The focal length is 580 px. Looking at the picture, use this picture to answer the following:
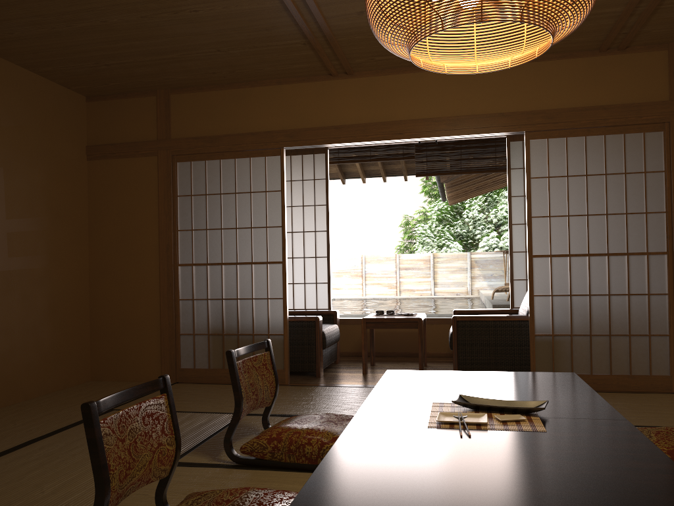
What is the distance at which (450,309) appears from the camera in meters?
8.42

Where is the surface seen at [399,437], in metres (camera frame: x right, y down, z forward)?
(0.21, 0.58, 1.95)

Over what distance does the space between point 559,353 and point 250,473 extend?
17.1 feet

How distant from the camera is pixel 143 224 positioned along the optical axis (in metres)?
5.03

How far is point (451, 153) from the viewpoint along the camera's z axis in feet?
20.4

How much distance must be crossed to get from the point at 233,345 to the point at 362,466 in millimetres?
6398

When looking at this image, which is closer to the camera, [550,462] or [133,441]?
[550,462]

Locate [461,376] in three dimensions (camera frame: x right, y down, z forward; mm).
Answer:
(644, 580, 3030)

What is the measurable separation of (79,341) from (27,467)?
231 centimetres

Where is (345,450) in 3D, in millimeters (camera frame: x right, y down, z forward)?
(28, 578, 1819)

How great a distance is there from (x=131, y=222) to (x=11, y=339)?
4.44 feet

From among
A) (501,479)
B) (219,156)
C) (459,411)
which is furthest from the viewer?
(219,156)

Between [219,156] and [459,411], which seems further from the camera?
[219,156]

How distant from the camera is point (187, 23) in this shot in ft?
12.1

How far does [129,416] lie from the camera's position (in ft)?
6.33

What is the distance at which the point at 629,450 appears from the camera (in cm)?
176

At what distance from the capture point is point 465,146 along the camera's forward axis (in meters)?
6.18

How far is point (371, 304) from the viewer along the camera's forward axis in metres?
9.96

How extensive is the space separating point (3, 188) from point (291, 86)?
2.29 metres

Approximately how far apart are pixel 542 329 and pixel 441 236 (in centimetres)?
930

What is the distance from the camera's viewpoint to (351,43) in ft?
13.4

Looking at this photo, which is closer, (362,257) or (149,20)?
(149,20)

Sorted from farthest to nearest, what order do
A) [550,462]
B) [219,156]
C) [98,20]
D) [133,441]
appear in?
1. [219,156]
2. [98,20]
3. [133,441]
4. [550,462]
